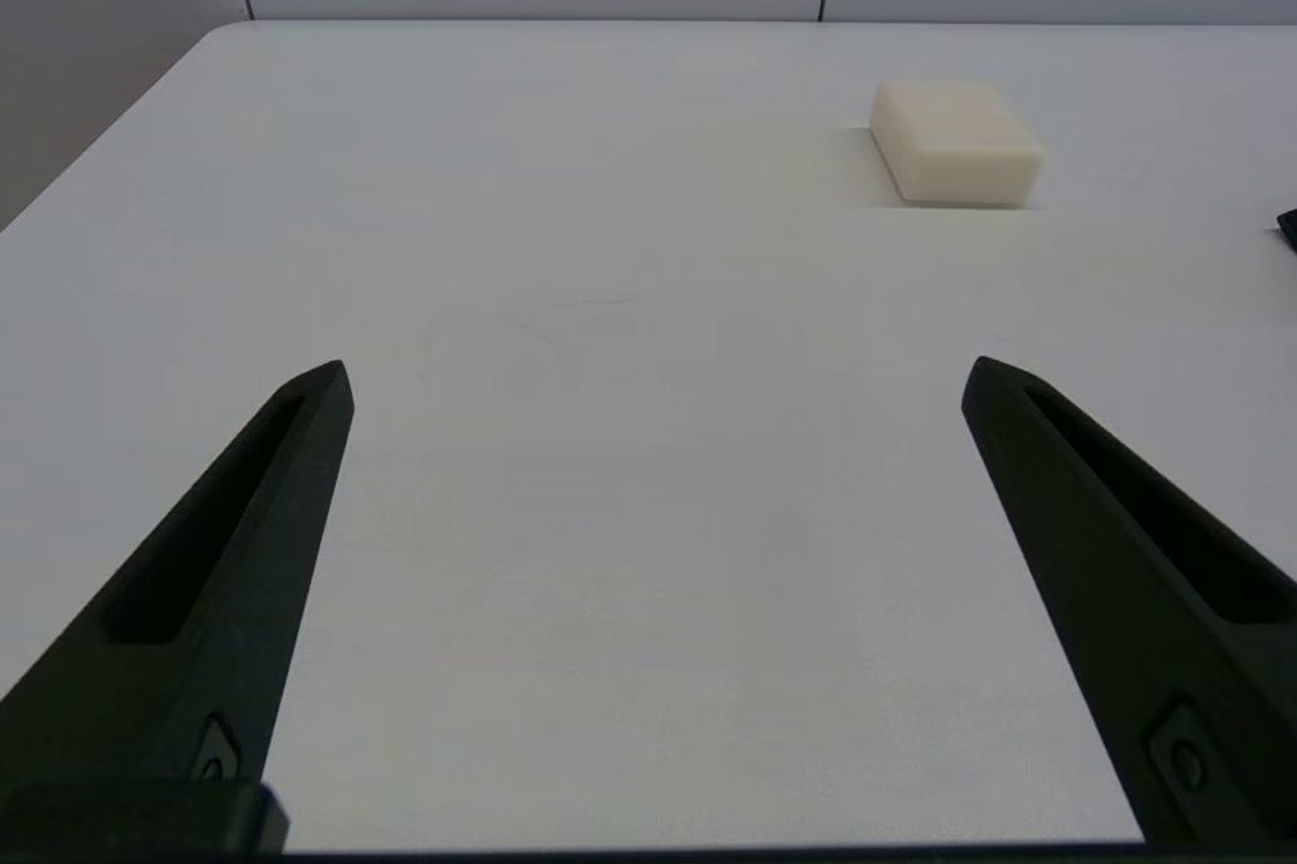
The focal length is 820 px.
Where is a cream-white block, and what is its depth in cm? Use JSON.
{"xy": [956, 143], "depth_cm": 37.1}
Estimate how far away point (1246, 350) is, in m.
0.31
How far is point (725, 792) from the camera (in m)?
0.19
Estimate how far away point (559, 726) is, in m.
0.20
